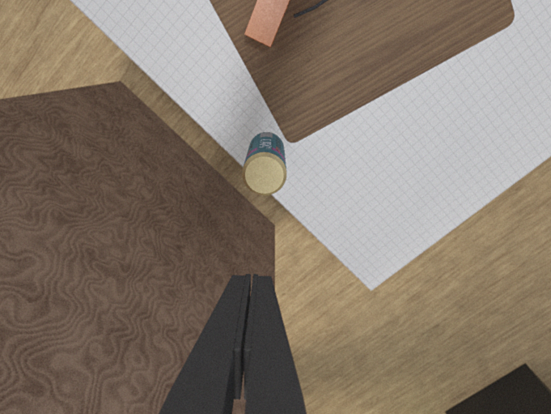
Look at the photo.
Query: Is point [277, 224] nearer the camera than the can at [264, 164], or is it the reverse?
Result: The can at [264, 164].
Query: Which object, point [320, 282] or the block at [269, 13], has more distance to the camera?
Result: Point [320, 282].
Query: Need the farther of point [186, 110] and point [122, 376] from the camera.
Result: Point [186, 110].
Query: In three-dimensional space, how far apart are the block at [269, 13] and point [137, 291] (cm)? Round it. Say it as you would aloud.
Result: Forty-four centimetres.
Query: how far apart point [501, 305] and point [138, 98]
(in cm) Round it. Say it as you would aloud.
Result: One hundred fifty-five centimetres.
